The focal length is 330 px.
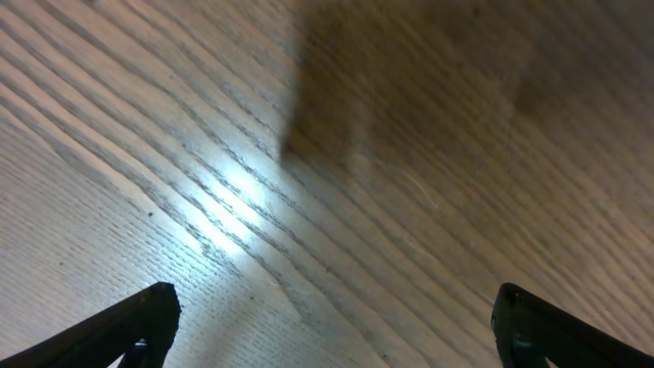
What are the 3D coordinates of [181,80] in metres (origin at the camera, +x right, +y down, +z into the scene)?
(-0.065, -0.045, 0.144)

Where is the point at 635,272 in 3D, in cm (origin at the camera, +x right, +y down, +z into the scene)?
(15.3, 4.4, 16.4)

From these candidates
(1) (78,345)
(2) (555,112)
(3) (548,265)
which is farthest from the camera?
(3) (548,265)

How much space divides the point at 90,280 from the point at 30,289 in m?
0.04

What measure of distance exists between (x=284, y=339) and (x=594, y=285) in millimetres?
165

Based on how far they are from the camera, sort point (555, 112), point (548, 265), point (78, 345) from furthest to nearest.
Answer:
point (548, 265) > point (555, 112) > point (78, 345)

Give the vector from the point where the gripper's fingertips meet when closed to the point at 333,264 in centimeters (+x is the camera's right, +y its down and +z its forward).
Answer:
(0.3, 0.7, 7.3)

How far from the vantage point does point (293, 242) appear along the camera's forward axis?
16.5 centimetres

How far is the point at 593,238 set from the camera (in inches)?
6.28

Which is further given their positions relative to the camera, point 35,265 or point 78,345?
point 35,265

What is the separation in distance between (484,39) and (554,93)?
1.51 inches

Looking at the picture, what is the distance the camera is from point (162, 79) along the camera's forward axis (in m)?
0.14

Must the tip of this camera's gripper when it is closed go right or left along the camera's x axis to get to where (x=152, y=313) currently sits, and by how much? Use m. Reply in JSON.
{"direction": "left", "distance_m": 0.045}

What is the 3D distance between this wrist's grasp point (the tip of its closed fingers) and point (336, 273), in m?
0.08

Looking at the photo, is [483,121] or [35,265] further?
[35,265]

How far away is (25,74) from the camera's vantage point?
0.476ft

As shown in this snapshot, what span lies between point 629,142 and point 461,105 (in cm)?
7.7

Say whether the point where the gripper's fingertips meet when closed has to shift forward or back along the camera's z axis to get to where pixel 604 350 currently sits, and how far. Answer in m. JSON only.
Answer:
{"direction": "back", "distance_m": 0.035}

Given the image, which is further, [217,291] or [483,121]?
[217,291]

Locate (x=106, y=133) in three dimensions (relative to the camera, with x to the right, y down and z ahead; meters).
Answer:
(-0.103, -0.024, 0.152)

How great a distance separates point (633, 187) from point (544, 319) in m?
0.12

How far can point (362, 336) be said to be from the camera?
18.2 centimetres

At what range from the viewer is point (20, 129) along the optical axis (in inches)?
6.01

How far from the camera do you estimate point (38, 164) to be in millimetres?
158

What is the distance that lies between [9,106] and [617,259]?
0.30 m

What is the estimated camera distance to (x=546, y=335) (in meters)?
0.07

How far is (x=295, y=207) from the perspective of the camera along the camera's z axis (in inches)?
6.24
